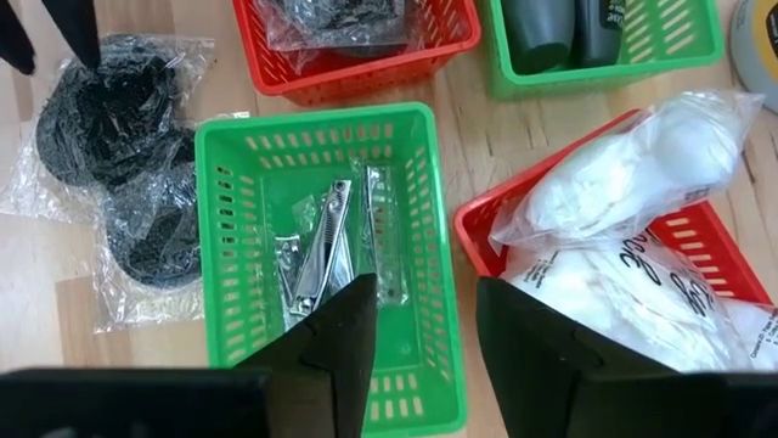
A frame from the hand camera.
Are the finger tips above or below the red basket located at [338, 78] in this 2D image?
In the 2D image, the finger tips are below the red basket located at [338, 78].
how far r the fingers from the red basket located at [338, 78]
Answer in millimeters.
The fingertips are 125 mm from the red basket located at [338, 78].
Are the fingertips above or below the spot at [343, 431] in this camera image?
The fingertips appear above the spot at [343, 431] in the camera image.
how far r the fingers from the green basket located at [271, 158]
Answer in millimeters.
The fingertips are 142 mm from the green basket located at [271, 158].
